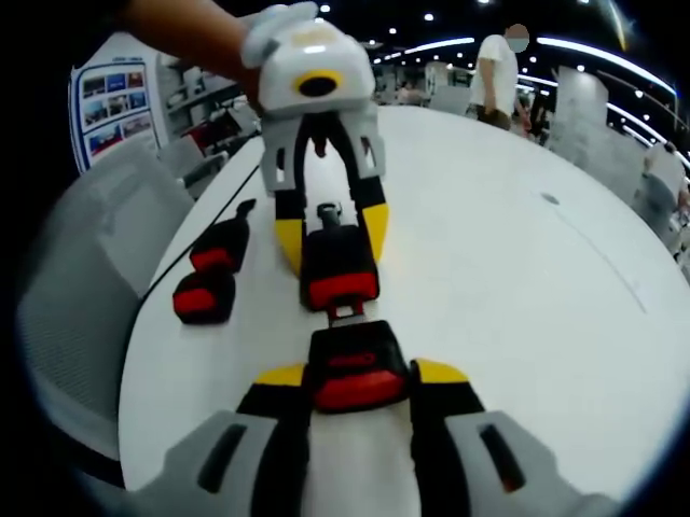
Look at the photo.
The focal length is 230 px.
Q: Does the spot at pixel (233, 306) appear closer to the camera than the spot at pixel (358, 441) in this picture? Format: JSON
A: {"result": false}
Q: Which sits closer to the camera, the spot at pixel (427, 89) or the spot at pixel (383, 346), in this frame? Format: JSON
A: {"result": "spot at pixel (383, 346)"}
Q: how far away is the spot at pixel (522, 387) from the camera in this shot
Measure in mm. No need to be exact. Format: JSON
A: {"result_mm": 100}
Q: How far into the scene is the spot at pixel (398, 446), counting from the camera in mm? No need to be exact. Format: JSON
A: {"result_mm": 91}
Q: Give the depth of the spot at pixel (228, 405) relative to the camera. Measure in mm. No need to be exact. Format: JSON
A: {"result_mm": 109}
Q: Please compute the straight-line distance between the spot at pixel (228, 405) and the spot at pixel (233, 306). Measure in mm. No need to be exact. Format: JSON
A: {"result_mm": 84}
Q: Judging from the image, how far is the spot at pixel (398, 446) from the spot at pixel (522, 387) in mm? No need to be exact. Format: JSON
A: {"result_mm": 88}
